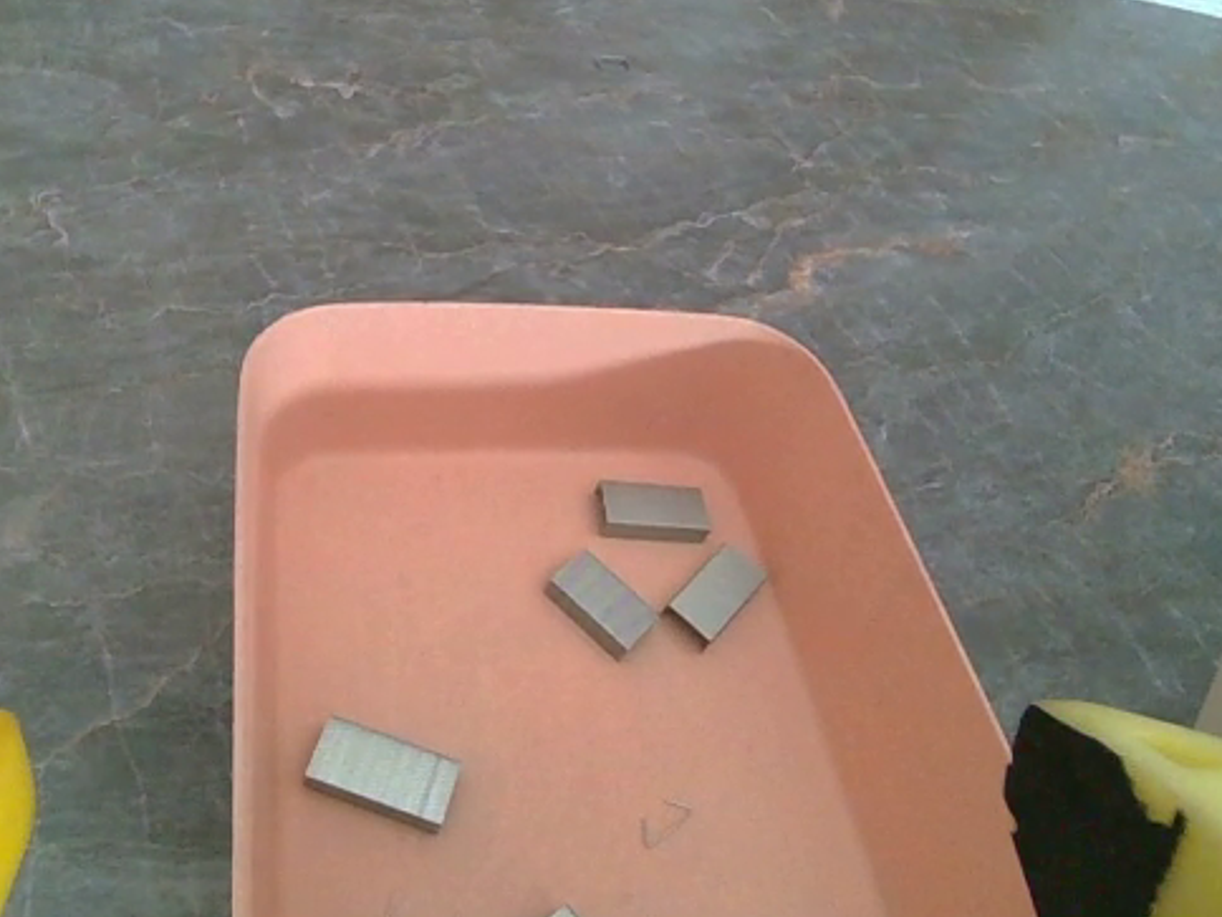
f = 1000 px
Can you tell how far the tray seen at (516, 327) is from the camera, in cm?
The camera is 22.3cm from the tray seen at (516, 327).

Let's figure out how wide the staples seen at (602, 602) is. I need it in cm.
Maybe 1.4cm.

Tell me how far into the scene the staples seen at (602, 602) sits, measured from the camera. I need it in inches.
Looks like 8.6in.

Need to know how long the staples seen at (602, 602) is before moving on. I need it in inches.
Roughly 0.9in at its longest.

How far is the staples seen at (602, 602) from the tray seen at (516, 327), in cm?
Around 6.4cm, point to point.

